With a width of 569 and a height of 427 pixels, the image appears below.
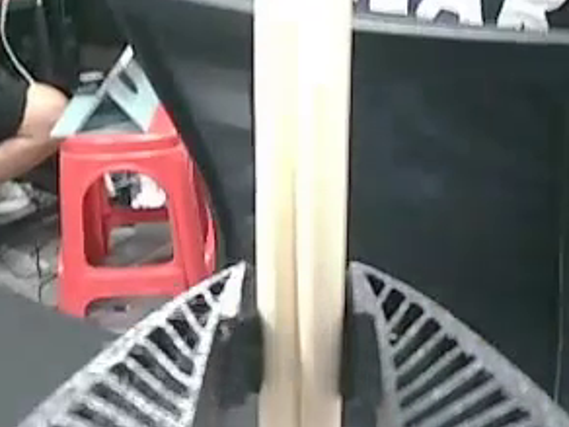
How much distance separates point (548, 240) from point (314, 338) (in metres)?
0.510

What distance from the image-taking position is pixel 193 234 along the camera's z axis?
159.9 cm

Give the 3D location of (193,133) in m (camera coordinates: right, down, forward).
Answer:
(-0.077, -0.068, 0.756)

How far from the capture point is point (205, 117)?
28.54 inches

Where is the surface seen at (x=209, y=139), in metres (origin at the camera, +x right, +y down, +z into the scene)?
(-0.063, -0.062, 0.746)

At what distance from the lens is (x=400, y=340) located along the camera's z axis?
0.371 feet

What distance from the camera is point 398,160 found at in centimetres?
62.5

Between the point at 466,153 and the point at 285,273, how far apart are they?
1.615ft

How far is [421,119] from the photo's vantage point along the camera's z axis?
0.596 meters

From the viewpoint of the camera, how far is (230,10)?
591mm

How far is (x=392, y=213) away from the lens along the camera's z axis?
0.647 metres

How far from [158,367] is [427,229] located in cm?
54.3

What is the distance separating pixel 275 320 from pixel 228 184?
64.6 centimetres

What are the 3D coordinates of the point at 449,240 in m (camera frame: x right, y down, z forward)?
(0.119, 0.020, 0.635)

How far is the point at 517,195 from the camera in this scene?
1.948ft

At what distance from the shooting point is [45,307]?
1.992ft
